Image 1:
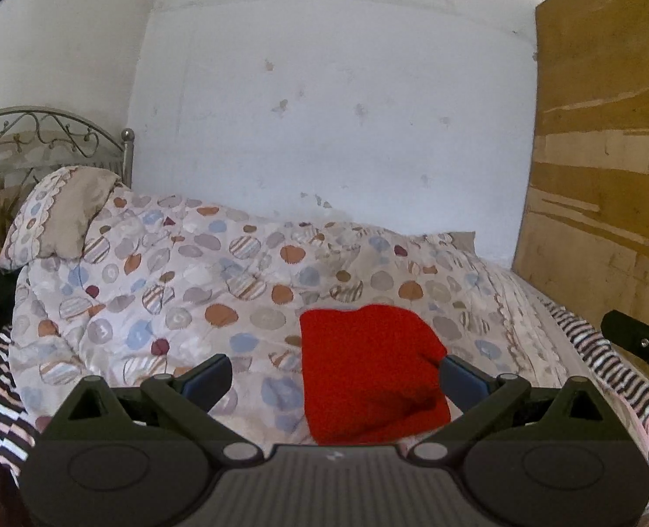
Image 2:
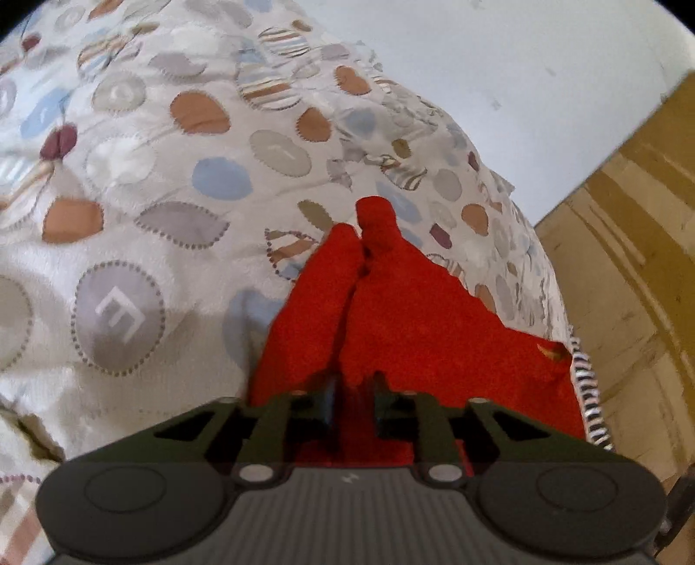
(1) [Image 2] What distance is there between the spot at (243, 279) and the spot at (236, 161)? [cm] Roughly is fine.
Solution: 12 cm
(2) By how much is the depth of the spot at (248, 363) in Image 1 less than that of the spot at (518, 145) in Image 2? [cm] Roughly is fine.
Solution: 71 cm
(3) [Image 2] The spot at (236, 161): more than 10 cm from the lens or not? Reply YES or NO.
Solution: YES
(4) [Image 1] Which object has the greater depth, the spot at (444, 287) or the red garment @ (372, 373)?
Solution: the spot at (444, 287)
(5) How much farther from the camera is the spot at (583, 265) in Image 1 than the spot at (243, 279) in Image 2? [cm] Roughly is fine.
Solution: 81 cm
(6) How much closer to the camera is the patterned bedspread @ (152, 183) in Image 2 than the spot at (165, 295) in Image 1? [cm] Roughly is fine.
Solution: 39 cm
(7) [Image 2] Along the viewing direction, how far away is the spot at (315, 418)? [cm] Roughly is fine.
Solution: 10 cm
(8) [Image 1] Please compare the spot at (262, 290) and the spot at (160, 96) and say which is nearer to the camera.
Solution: the spot at (262, 290)
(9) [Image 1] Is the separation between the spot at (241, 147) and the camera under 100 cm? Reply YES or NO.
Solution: NO
